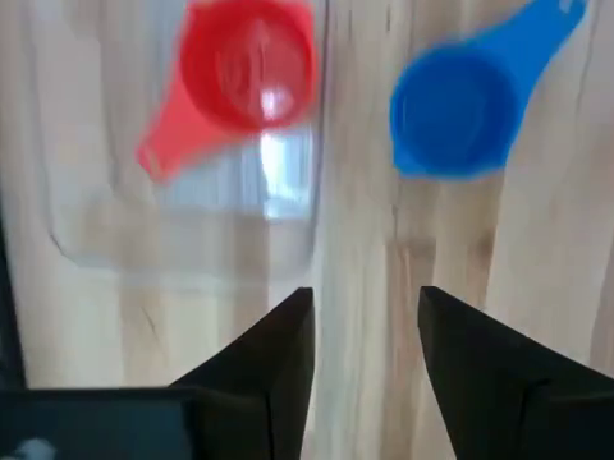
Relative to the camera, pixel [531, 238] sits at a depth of 30.7 cm.
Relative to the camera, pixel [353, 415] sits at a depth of 35.9 cm.
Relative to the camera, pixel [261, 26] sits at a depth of 28.5 cm.
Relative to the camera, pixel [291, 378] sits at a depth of 7.2 cm.
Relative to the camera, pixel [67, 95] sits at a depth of 32.6 cm.
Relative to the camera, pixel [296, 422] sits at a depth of 7.9 cm.
